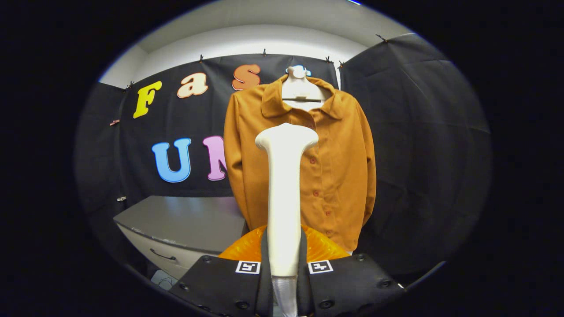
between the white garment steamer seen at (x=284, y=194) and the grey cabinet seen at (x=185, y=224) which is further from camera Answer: grey cabinet
